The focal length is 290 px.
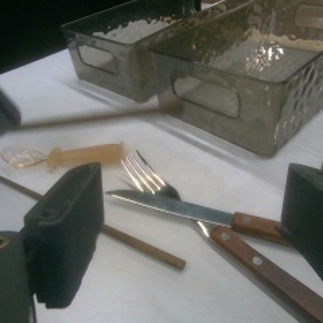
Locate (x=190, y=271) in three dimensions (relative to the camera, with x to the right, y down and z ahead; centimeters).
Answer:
(2.0, 7.4, 19.6)

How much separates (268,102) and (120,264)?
0.167 m

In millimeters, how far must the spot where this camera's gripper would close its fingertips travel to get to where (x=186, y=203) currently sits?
123

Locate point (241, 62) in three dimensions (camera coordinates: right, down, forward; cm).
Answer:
(11.7, -14.4, 42.4)

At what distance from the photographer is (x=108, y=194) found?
0.260 metres

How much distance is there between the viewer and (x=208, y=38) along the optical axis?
364 mm

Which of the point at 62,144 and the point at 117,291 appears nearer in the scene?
the point at 117,291

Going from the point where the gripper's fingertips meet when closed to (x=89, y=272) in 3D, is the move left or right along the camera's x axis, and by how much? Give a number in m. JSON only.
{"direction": "left", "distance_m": 0.061}

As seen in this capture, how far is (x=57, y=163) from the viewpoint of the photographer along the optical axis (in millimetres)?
296

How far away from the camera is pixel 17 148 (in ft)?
1.092

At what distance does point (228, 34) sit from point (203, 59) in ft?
0.180

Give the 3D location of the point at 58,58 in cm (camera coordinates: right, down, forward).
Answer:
(-18.6, -18.7, 53.2)

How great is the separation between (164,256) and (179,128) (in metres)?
0.160

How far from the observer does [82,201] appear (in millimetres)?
78

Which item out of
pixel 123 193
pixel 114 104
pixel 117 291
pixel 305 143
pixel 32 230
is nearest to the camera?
pixel 32 230

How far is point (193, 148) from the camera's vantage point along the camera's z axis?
0.966ft

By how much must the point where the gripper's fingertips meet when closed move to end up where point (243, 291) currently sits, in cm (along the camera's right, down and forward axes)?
(4.0, 7.5, 7.0)

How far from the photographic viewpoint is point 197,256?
20.4cm

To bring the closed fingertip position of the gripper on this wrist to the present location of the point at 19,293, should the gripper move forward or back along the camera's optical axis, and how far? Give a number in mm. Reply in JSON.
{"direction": "back", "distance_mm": 62}

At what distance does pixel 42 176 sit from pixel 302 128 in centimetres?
26.6

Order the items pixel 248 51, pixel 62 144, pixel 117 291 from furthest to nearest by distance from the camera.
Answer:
pixel 248 51, pixel 62 144, pixel 117 291

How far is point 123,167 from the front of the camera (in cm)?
28.6

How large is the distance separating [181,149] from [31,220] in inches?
9.29

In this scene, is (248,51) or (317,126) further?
(248,51)

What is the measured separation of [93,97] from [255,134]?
23.6cm

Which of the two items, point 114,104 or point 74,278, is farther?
point 114,104

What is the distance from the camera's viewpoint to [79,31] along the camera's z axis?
1.394ft
